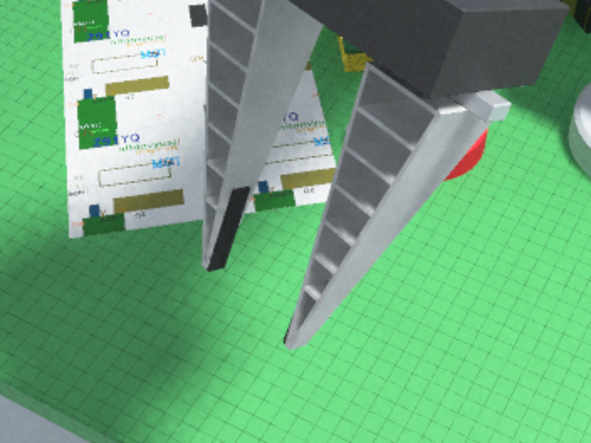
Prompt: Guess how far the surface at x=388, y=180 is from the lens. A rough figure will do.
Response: Roughly 31 cm from the viewpoint.

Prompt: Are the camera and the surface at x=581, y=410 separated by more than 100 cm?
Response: no

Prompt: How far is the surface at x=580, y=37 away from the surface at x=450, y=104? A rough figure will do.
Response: 66 cm or so.

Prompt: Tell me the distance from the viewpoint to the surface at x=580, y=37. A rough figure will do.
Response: About 91 cm.

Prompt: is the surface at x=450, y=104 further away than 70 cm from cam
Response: no

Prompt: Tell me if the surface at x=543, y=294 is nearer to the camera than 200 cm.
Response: yes

